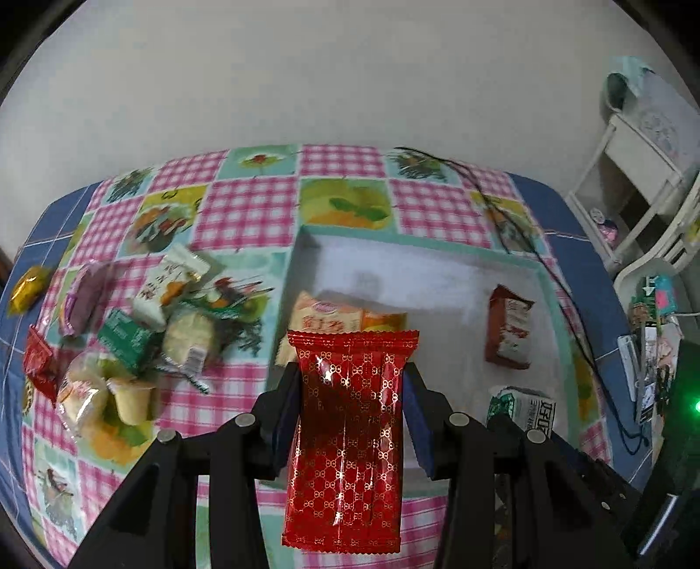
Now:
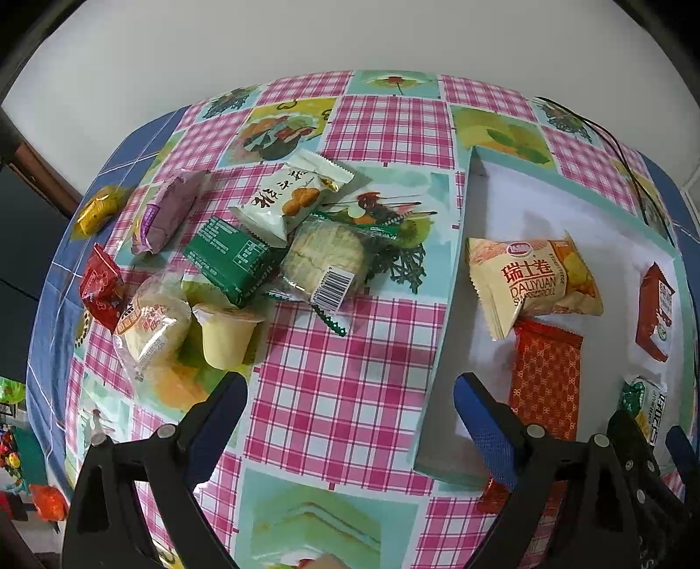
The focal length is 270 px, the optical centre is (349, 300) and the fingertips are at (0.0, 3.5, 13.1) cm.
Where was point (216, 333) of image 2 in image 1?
[125, 399]
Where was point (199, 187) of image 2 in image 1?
[104, 278]
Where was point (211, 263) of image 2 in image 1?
[116, 346]
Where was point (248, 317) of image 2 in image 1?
[145, 386]
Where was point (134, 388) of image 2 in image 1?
[77, 445]
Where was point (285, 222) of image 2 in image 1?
[163, 311]
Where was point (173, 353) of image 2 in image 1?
[100, 416]
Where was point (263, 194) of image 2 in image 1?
[147, 287]
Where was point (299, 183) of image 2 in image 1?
[170, 277]
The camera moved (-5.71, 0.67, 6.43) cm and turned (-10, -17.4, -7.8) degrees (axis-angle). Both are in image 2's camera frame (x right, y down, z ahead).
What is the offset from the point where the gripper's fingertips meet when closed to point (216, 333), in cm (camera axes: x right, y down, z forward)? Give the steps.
In image 1: (125, 399)
Lens distortion: too large to triangulate
Estimated depth ≈ 14.5 cm
Right of the camera ≈ -7.8 cm
Down from the camera ≈ 1.9 cm
Offset = (right, down, depth) − fingertips = (-7.8, 1.9, 14.5) − (0.0, 3.5, 13.1) = (-7.8, -1.6, 1.4) cm
Would the fingertips close on that exact spot? no
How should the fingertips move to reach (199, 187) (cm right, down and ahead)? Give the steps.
In image 1: (104, 278)
Lens distortion: too large to triangulate
Estimated depth ≈ 22.3 cm
Right of the camera ≈ -15.1 cm
Down from the camera ≈ -11.4 cm
Offset = (right, down, depth) − fingertips = (-15.1, -11.4, 22.3) − (0.0, 3.5, 13.1) = (-15.1, -14.9, 9.2) cm
Would the fingertips close on that exact spot? no
